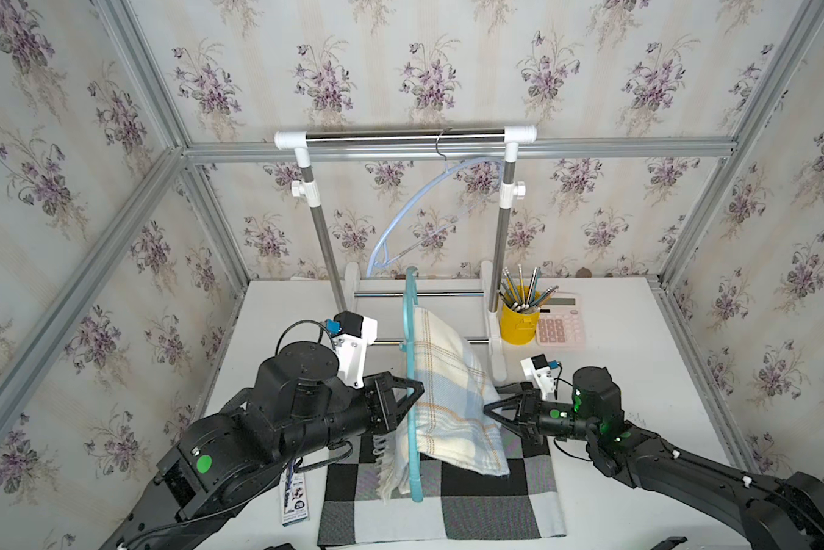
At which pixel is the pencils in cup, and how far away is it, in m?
(519, 297), 1.065 m
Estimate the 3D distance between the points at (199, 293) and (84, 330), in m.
0.362
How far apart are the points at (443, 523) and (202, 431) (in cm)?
54.2
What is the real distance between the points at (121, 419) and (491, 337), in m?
0.755
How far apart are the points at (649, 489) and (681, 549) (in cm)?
12.4
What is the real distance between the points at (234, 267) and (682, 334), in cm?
119.9
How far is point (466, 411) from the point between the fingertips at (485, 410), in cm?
6.3
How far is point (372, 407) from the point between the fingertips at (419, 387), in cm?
10.3
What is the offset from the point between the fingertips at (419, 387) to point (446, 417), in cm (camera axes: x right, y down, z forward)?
3.7, 5.8, 8.5
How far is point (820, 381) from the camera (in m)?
0.810
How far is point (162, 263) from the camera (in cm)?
92.6
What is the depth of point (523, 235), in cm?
118.5
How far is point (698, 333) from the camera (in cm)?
116.8
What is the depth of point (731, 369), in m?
1.040
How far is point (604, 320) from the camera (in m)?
1.137
